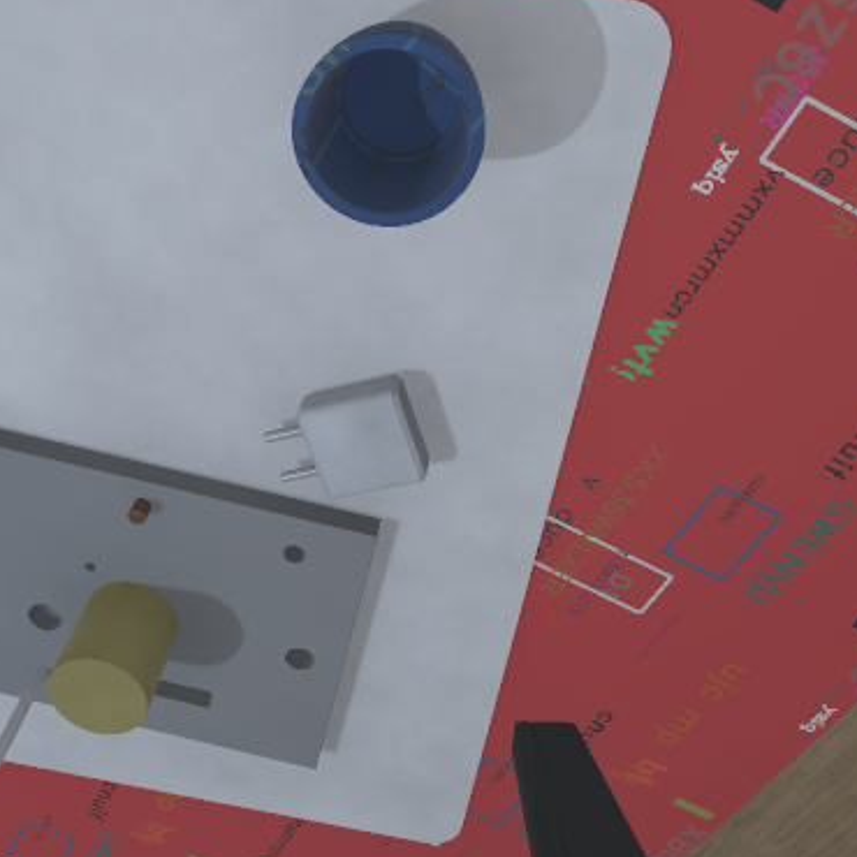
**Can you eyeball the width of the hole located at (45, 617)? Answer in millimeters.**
16 mm

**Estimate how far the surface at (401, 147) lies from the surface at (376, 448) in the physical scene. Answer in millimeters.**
111 mm

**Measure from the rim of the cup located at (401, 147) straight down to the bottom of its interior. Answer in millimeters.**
45 mm

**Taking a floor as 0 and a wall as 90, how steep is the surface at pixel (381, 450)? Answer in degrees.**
0°

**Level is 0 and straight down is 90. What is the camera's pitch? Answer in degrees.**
59°

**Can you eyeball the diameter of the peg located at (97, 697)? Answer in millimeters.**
42 mm

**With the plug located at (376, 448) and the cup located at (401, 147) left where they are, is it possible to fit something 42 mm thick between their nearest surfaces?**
Yes

